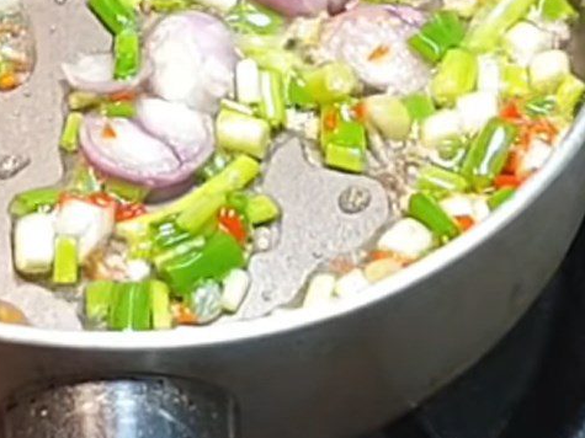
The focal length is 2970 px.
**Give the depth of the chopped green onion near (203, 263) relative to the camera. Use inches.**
approx. 22.9 in

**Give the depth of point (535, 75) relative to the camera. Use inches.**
approx. 24.5 in

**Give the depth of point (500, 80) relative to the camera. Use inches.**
approx. 24.4 in

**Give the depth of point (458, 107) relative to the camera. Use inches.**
approx. 24.2 in

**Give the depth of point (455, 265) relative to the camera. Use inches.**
approx. 20.5 in

